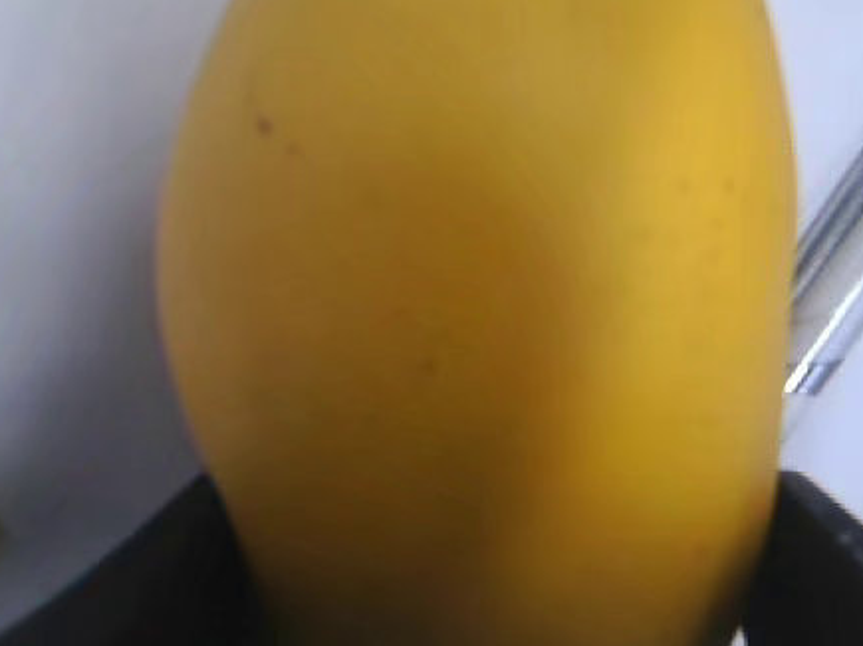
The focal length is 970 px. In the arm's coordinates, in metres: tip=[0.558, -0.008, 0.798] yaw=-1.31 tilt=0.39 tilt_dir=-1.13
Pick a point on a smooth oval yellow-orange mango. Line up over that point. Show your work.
Smooth oval yellow-orange mango: at (477, 213)
Going straight down, the gripper lands at: (498, 533)
Gap right in the image ≈ -0.017 m
Gap up in the image ≈ 0.050 m
Image right, in the arm's axes = (cos(yaw), sin(yaw)) = (cos(-1.31), sin(-1.31)) = (0.258, -0.966)
Image up, in the arm's axes = (-sin(yaw), cos(yaw)) = (0.966, 0.258)
Move = gap right × image right + gap up × image up = -0.017 × (0.258, -0.966) + 0.050 × (0.966, 0.258) = (0.044, 0.029) m
Goal = tip + move = (0.558, -0.008) + (0.044, 0.029) = (0.602, 0.021) m
Length of the move = √(0.044² + 0.029²) = 0.053 m
Lined up already (within 0.02 m)? 0.053 ≥ 0.02, so no
